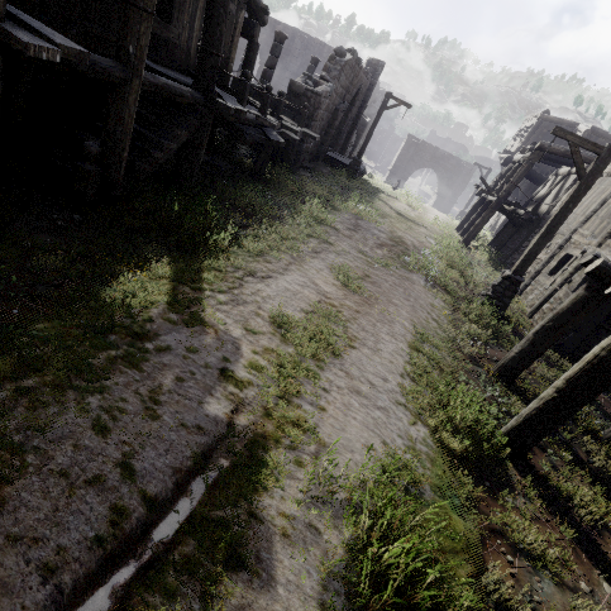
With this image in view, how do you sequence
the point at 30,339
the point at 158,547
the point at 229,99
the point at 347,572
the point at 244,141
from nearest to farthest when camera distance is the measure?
1. the point at 158,547
2. the point at 347,572
3. the point at 30,339
4. the point at 229,99
5. the point at 244,141

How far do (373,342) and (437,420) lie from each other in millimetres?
1631

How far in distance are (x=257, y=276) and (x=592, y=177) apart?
889cm

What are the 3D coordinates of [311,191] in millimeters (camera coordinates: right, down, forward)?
(204, -4165, 15209)

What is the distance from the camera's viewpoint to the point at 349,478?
150 inches

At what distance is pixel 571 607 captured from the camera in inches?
161

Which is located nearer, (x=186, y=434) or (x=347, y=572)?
(x=347, y=572)

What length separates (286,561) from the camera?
2.96m

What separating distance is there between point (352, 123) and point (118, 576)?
30.6 meters

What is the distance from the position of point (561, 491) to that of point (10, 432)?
6.76 m

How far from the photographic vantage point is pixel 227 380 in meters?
4.42

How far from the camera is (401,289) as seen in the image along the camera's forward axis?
9.77m

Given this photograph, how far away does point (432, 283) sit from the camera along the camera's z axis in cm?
1141

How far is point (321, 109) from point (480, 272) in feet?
29.8

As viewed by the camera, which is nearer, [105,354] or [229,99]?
[105,354]

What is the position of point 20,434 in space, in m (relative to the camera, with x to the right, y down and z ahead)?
(-2.12, 0.96, 2.89)

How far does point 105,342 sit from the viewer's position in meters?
4.09

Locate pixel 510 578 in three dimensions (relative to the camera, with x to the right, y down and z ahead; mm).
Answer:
(2093, 2804, 4082)

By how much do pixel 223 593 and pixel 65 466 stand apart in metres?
1.45

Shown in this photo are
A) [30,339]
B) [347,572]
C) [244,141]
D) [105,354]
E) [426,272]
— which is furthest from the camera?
[426,272]

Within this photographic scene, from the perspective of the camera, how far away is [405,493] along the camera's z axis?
13.0 feet

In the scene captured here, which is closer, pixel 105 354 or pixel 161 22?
pixel 105 354

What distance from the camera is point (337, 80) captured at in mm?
18528
